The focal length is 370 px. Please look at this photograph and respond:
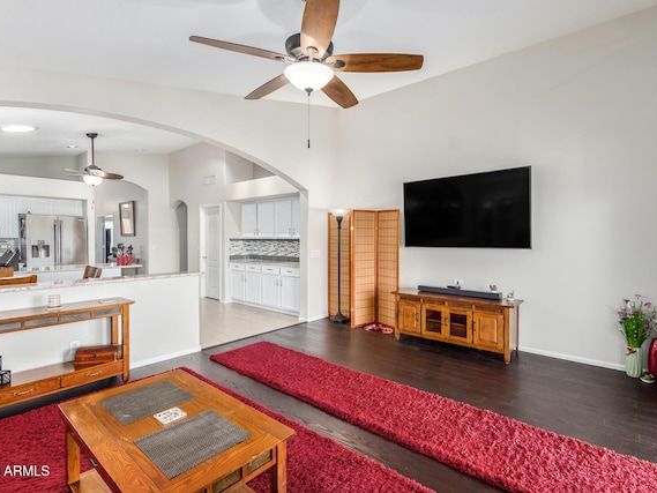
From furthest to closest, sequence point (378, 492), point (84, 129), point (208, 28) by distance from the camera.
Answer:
point (84, 129), point (208, 28), point (378, 492)

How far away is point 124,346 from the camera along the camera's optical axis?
3.52 m

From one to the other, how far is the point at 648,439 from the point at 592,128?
2919 mm

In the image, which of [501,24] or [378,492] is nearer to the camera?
[378,492]

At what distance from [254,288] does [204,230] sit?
200 cm

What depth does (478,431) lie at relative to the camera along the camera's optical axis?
257 centimetres

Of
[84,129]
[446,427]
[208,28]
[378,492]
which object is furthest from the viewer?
[84,129]

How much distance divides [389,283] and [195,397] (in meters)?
3.83

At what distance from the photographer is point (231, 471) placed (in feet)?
5.05

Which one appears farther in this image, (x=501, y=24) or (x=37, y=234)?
(x=37, y=234)

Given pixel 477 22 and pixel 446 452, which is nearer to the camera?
pixel 446 452

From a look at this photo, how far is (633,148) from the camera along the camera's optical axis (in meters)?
3.56

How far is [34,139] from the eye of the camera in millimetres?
6408

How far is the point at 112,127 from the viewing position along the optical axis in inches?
238

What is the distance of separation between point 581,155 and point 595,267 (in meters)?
1.19

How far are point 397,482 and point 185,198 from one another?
768 cm

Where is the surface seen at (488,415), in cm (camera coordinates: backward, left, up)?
(-280, -123, -129)

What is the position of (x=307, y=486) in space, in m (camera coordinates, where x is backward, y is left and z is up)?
(-2.04, 0.11, -1.33)

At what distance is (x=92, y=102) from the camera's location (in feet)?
12.2

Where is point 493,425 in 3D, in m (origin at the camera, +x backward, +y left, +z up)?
(-2.64, -1.20, -1.29)

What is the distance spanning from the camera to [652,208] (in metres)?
3.46

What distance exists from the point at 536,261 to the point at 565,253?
0.30 metres

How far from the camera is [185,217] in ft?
29.8
